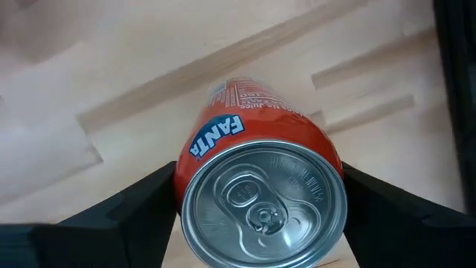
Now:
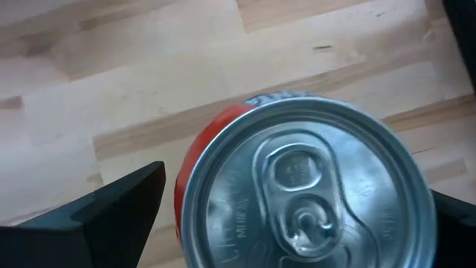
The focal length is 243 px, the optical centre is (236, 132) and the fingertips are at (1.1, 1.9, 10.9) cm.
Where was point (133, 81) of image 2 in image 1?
[95, 57]
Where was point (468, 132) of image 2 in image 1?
[424, 67]
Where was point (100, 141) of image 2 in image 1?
[84, 117]
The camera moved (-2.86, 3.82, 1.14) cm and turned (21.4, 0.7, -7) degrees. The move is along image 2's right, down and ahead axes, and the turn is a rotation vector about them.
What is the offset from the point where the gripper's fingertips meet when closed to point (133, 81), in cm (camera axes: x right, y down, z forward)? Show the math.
In image 1: (95, 57)
Lens distortion: small
Without the rotation = (95, 57) rotated by (-21.4, -0.7, 7) degrees = (103, 134)
Parallax in y = 134 - 81 = 53 px
Pixels from centre = 134 - 132 = 2 px
Depth = (focal length * move down - pixels from centre * move ahead) / parallax = (243 * 3.82 - 2 * 1.14) / 53 = (928.26 - 2.28) / 53 = 925.98 / 53 = 17.5 cm
Right of the camera = (x - centre x) * depth / focal length = (133 - 236) * 17.5 / 243 = -7.4 cm
Down from the camera = (y - centre y) * depth / focal length = (81 - 132) * 17.5 / 243 = -3.7 cm
Offset = (right, down, depth) - fingertips = (-7.4, -3.7, 17.5) - (1.1, 1.9, 10.9) = (-8.5, -5.6, 6.6) cm
Between the fingers? no
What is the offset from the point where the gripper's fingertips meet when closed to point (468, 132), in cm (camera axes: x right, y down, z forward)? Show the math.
In image 1: (424, 67)
Lens distortion: small
Without the rotation = (424, 67) rotated by (-21.4, -0.7, 7) degrees = (418, 182)
Parallax in x = 418 - 468 = -50 px
Pixels from centre = 418 - 236 = 182 px
Depth = (focal length * move right - pixels from centre * move ahead) / parallax = (243 * (-2.86) - 182 * 1.14) / (-50) = (-694.98 - 207.48) / (-50) = -902.46 / (-50) = 18.0 cm
Right of the camera ≈ 17.5 cm
Down from the camera ≈ 0.0 cm
Offset = (right, down, depth) - fingertips = (17.5, 0.0, 18.0) - (1.1, 1.9, 10.9) = (16.4, -1.9, 7.1) cm
Between the fingers? no
